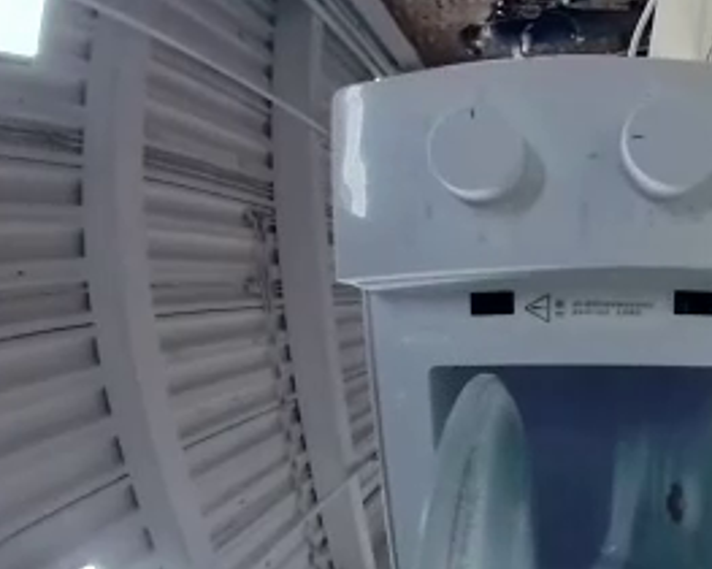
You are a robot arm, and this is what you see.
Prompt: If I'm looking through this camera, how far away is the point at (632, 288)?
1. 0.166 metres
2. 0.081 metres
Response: 1. 0.166 metres

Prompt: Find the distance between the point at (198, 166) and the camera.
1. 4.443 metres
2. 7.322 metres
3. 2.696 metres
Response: 3. 2.696 metres

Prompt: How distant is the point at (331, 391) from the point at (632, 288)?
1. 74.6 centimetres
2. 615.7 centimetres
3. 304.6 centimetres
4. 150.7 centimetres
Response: 3. 304.6 centimetres

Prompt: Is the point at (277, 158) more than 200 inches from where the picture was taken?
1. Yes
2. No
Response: 2. No

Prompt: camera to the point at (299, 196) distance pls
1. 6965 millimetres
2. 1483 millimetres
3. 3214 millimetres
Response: 3. 3214 millimetres

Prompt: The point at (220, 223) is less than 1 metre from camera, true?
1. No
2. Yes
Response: 1. No

